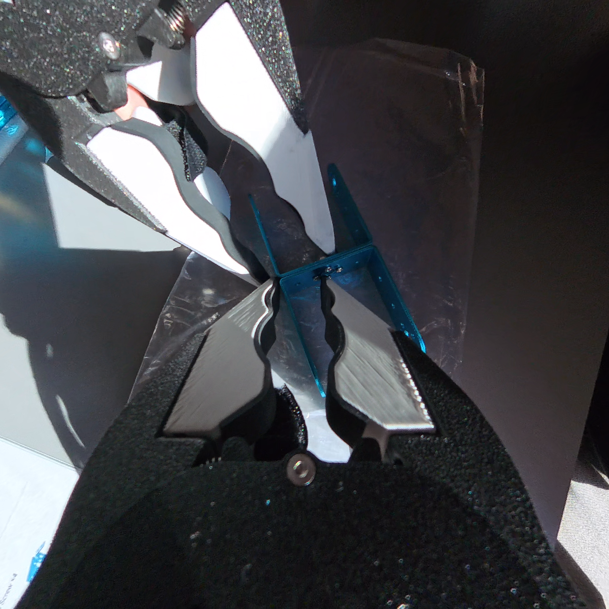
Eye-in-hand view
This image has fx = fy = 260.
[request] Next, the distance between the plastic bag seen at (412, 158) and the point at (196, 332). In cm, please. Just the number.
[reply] 18.9
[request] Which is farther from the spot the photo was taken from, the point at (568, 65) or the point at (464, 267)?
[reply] point at (568, 65)
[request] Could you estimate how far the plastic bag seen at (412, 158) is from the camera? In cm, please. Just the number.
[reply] 18.1
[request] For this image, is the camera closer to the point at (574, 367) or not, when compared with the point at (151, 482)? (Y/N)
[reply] N
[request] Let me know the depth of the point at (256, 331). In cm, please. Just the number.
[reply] 9.4
